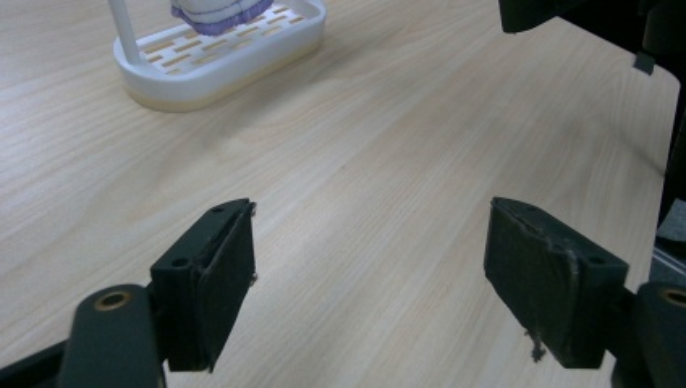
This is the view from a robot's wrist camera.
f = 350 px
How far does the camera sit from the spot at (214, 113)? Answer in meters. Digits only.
0.226
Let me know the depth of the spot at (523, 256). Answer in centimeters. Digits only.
8.0
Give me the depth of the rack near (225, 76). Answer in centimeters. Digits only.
22.5
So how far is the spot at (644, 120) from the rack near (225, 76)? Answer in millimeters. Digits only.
377
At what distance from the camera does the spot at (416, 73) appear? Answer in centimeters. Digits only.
30.1
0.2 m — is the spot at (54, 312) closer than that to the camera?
yes
